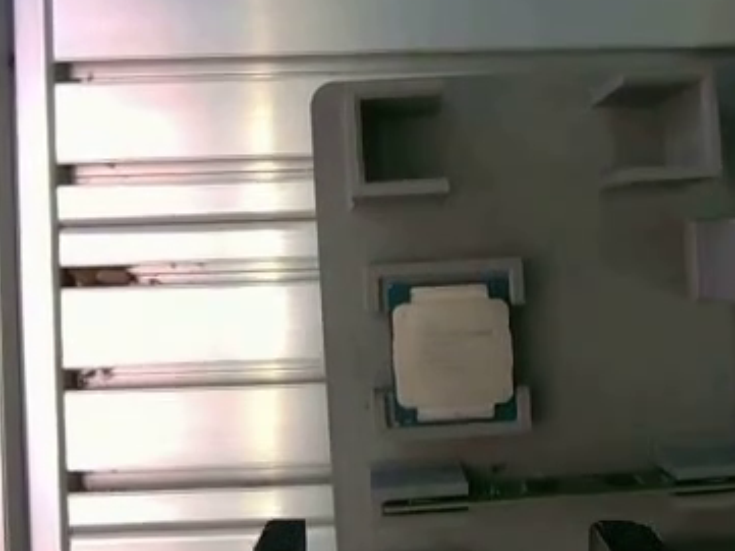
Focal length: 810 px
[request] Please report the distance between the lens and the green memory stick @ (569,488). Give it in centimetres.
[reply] 30.0 centimetres
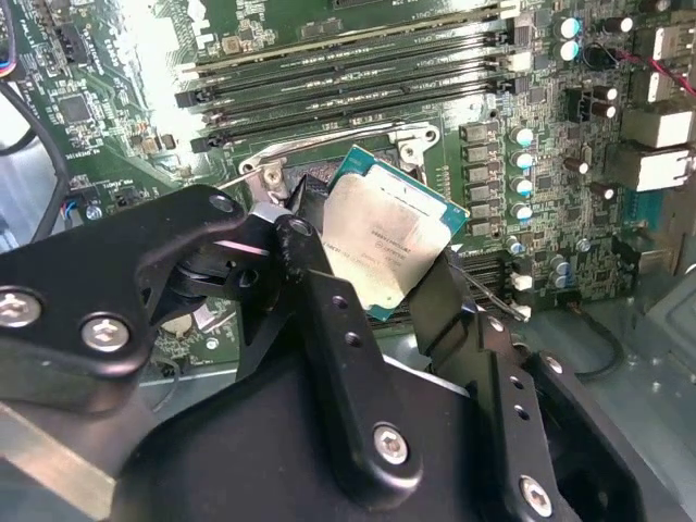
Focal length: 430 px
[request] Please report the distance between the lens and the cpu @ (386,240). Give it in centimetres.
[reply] 14.6 centimetres
